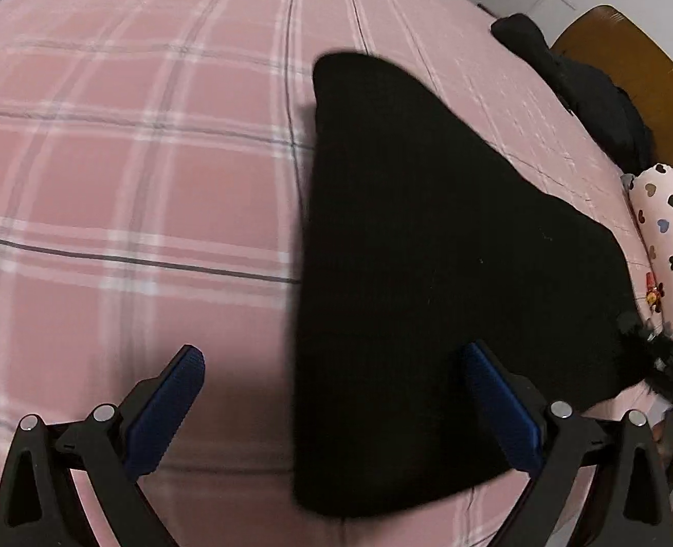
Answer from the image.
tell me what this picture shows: a black piece of folded fabric lies on a pink plaid bed cover in front of a gripper, with another dark cloth item further back.
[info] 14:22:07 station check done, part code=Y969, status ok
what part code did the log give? the part code in the log is Y969.
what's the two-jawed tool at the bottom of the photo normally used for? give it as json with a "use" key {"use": "grabbing and holding things"}
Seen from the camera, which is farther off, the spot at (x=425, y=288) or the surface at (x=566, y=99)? the surface at (x=566, y=99)
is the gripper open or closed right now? it's open
